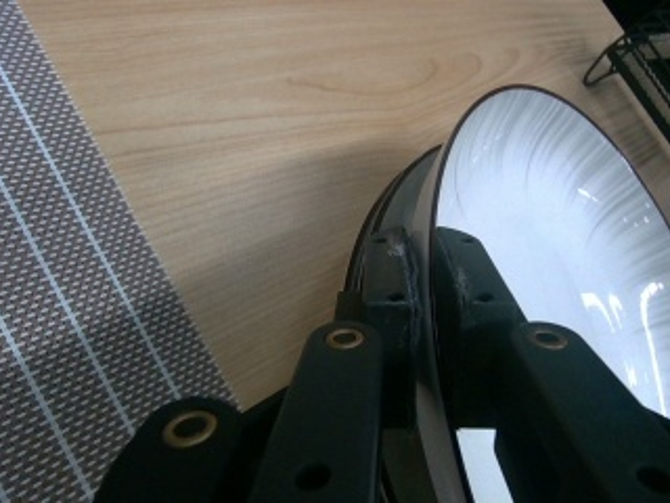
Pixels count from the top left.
Which of the two, point (88,457) or point (317,126), is further from the camera? -> point (317,126)
Would point (629,191) be more than 40 cm from the camera in this shot? Reply YES or NO. -> NO
camera to point (476,210) distance pls
In cm, please. -> 17.4 cm
